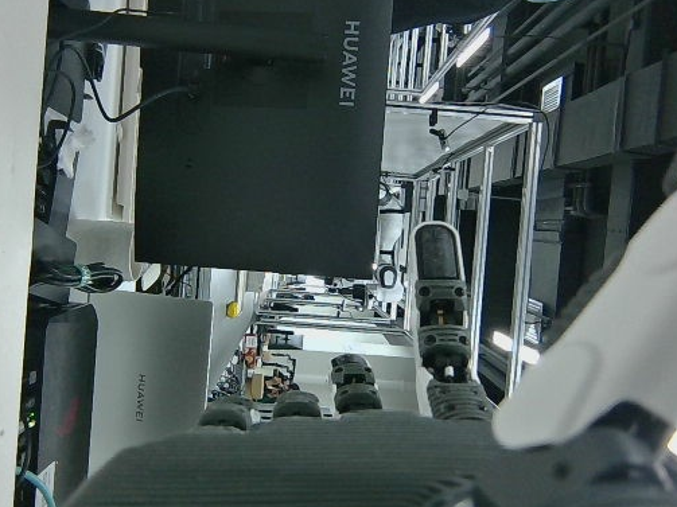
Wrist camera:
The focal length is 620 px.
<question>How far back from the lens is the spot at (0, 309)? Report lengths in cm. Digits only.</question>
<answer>49.7</answer>
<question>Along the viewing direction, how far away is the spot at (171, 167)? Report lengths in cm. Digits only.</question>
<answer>77.4</answer>
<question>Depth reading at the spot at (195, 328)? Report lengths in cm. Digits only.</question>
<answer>87.1</answer>
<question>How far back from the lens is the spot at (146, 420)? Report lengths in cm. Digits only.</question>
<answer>88.9</answer>
